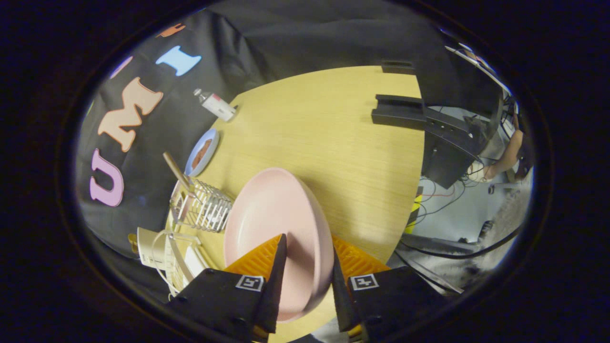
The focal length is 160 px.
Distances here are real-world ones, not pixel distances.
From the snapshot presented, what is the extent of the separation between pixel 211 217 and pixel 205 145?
41.2 cm

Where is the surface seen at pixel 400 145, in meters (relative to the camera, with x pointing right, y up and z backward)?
(0.123, 0.050, -0.176)

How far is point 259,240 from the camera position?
0.191 meters

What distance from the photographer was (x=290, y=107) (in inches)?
13.39

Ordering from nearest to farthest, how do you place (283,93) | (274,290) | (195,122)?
(274,290) → (283,93) → (195,122)

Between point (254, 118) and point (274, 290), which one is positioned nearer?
point (274, 290)

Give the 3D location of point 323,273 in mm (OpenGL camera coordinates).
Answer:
(10, -66, -78)

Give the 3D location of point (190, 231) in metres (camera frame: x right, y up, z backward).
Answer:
(-0.336, -0.175, -0.329)

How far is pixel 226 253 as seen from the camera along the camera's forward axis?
0.188 m

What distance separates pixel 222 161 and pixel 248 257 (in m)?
0.363

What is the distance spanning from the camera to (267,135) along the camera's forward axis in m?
0.326

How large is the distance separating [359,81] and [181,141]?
0.852 m

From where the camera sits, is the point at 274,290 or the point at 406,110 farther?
the point at 406,110

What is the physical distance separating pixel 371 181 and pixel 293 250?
0.409 ft

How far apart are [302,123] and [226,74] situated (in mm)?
821

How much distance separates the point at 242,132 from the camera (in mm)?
401

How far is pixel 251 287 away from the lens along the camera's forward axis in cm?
5.7

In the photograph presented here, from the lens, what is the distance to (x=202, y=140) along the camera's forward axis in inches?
20.98

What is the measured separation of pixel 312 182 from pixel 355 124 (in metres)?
0.125

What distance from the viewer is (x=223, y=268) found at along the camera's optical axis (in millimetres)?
218

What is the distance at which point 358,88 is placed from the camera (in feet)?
0.874

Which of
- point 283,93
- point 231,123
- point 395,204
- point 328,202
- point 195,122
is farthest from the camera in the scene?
point 195,122

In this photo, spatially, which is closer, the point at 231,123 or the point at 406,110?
the point at 406,110
